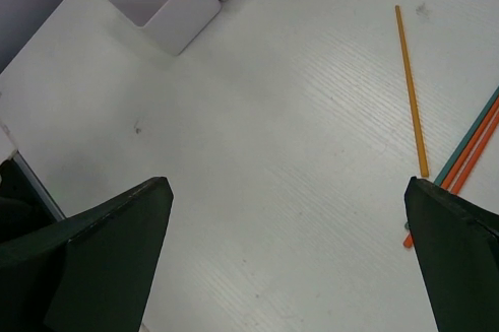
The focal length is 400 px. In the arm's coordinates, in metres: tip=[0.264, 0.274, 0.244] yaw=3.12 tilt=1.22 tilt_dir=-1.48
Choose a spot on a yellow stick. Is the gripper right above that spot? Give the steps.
Yellow stick: at (411, 91)
Where the gripper would land: (369, 240)
Gap right in the image ≈ 0.051 m
Gap up in the image ≈ 0.139 m
Image right, in the arm's axes = (cos(yaw), sin(yaw)) = (cos(3.12), sin(3.12)) = (-1.000, 0.022)
Image up, in the arm's axes = (-sin(yaw), cos(yaw)) = (-0.022, -1.000)
Move = gap right × image right + gap up × image up = 0.051 × (-1.000, 0.022) + 0.139 × (-0.022, -1.000) = (-0.054, -0.138) m
Target = tip + move = (0.264, 0.274) + (-0.054, -0.138) = (0.210, 0.136) m
Length of the move = √((-0.054)² + (-0.138)²) = 0.148 m
Lined up (within 0.02 m)? 0.148 ≥ 0.02, so no
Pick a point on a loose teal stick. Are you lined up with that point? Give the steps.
Loose teal stick: at (482, 117)
Where the gripper would land: (369, 240)
Gap right in the image ≈ 0.110 m
Gap up in the image ≈ 0.104 m
Image right, in the arm's axes = (cos(yaw), sin(yaw)) = (cos(3.12), sin(3.12)) = (-1.000, 0.022)
Image up, in the arm's axes = (-sin(yaw), cos(yaw)) = (-0.022, -1.000)
Move = gap right × image right + gap up × image up = 0.110 × (-1.000, 0.022) + 0.104 × (-0.022, -1.000) = (-0.112, -0.102) m
Target = tip + move = (0.264, 0.274) + (-0.112, -0.102) = (0.152, 0.172) m
Length of the move = √((-0.112)² + (-0.102)²) = 0.151 m
Lined up (within 0.02 m)? 0.151 ≥ 0.02, so no
